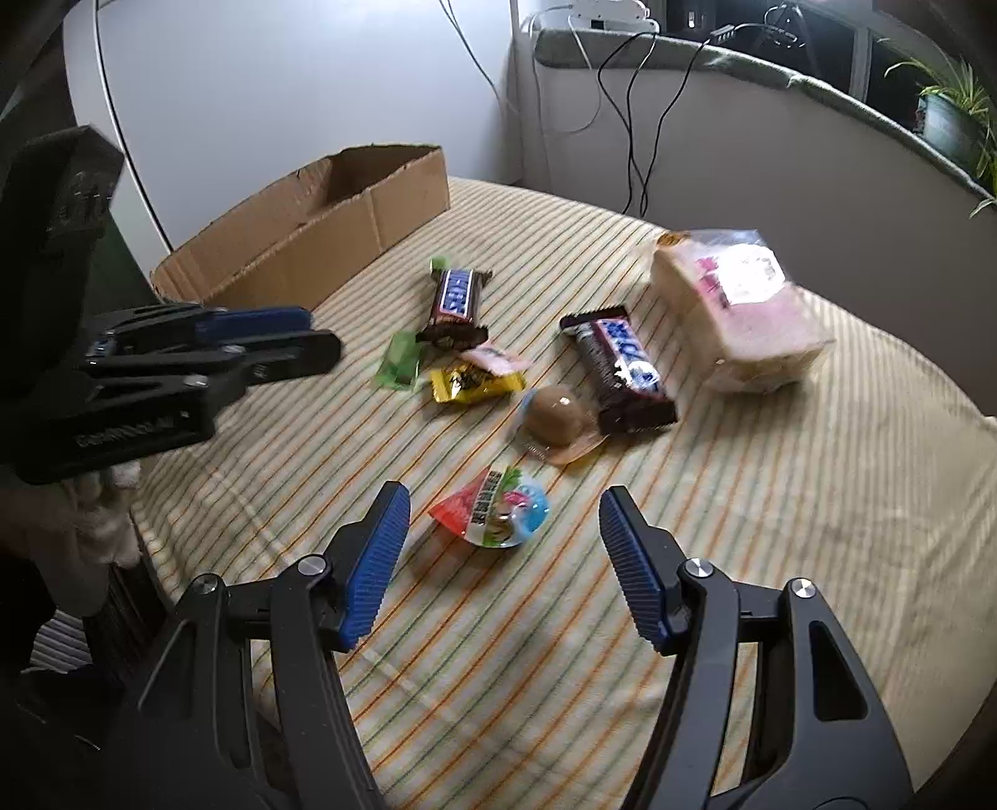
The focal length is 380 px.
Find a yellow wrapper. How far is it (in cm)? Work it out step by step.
Pixel: (465, 384)
Edge pixels: (432, 389), (521, 373)
Size in the image = √((521 − 432)² + (389 − 373)²) = 90 px
Physical size ≈ 4.5 cm
Distance from the camera = focal length × physical size / size in the image = 380 × 4.5 / 90 = 19.0 cm
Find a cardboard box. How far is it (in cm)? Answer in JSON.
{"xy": [292, 243], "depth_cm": 20.5}
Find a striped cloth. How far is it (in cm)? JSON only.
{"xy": [503, 679], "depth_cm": 11.1}
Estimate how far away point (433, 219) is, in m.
0.326
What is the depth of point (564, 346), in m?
0.212
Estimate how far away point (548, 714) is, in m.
0.100
